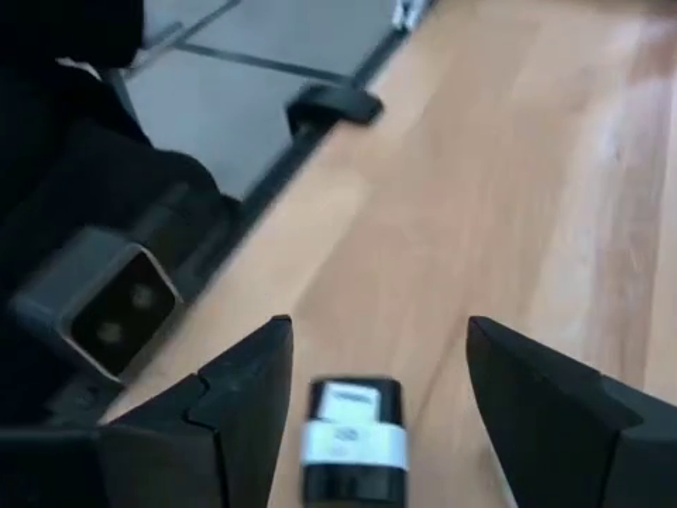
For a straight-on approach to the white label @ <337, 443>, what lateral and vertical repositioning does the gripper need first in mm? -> 10 to the left, 45 down
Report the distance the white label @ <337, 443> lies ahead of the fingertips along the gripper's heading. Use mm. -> 12
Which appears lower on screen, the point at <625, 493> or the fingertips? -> the point at <625, 493>
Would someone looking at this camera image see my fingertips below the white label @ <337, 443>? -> no
